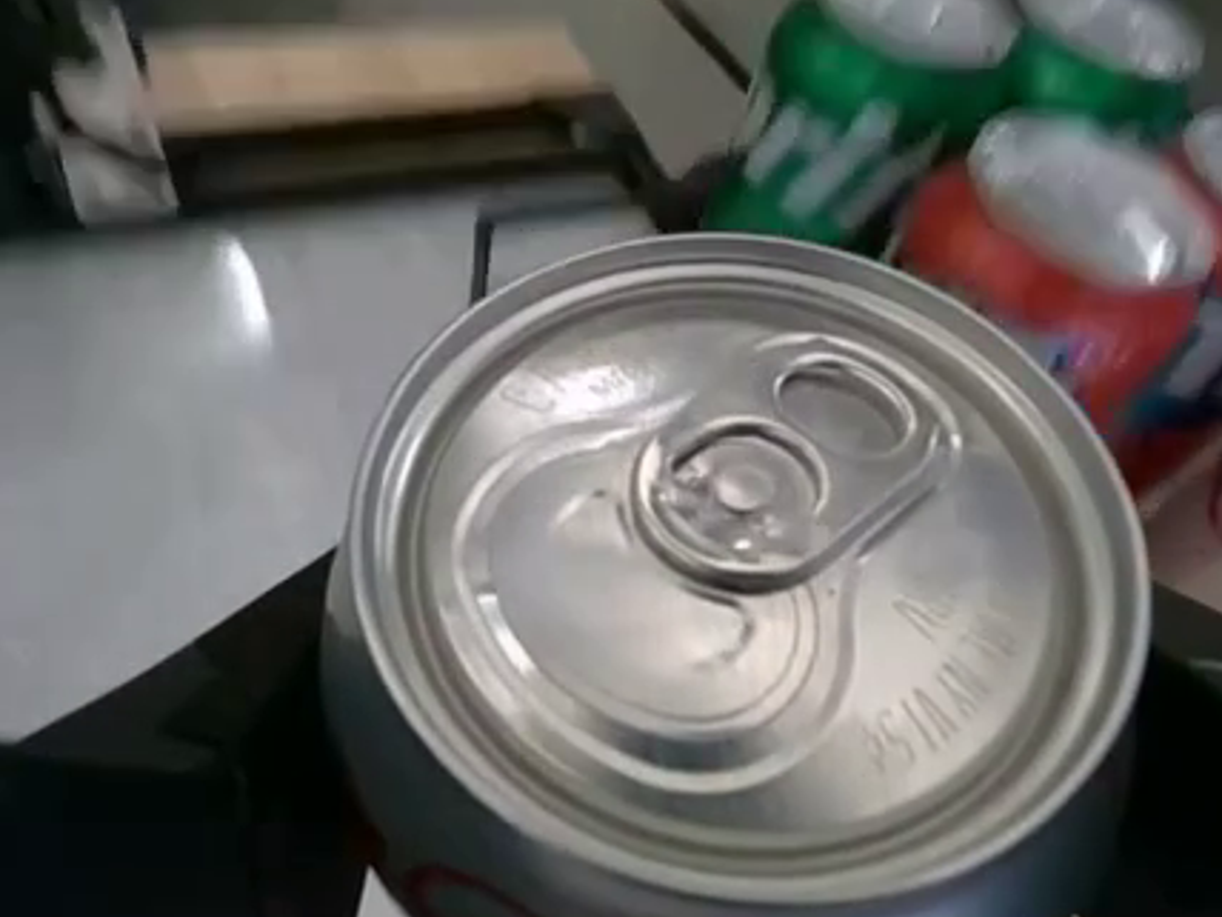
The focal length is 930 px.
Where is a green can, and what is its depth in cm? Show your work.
Location: (1109, 41)
Opposite edges: (1023, 28), (1194, 75)
Size in pixels = sqrt((1194 - 1023)^2 + (75 - 28)^2) = 177 px
Real size: about 4.8 cm
Depth = focal length * real size / size in pixels = 930 * 4.8 / 177 = 25.2 cm
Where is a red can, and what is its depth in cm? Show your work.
Location: (1057, 235)
Opposite edges: (967, 158), (1181, 338)
Size in pixels = sqrt((1181 - 967)^2 + (338 - 158)^2) = 280 px
Real size: about 5.8 cm
Depth = focal length * real size / size in pixels = 930 * 5.8 / 280 = 19.3 cm
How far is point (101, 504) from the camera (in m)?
0.396
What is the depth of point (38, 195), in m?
0.471
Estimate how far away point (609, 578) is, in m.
0.063
